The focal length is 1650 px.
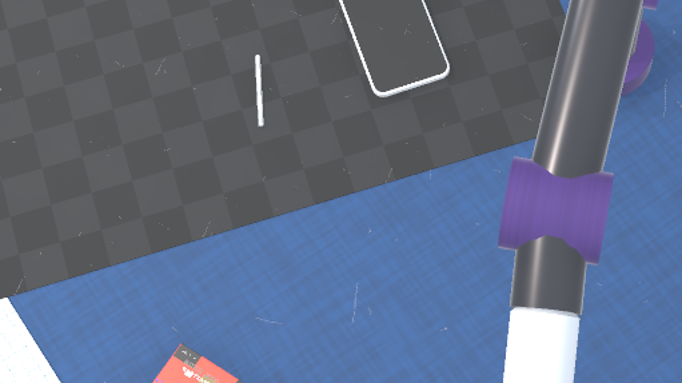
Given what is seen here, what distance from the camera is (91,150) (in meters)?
1.592

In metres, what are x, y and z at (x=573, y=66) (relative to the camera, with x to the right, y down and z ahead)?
(0.161, -0.087, 1.137)

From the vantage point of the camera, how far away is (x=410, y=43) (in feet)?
5.256

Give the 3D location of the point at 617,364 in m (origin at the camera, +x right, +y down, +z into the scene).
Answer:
(0.248, 0.156, 1.473)

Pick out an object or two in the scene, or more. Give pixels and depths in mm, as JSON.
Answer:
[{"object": "phone", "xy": [387, 19], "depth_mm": 1614}]

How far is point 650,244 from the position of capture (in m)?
1.514

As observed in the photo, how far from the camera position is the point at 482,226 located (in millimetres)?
1533

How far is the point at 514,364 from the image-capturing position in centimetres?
111.9

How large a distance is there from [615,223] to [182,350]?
0.415 meters

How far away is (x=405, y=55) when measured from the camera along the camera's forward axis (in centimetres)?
159.7

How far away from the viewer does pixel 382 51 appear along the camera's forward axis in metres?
1.601

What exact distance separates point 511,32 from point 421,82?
10.5 cm

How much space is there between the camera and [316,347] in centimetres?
150.0

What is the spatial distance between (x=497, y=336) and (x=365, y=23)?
0.342m
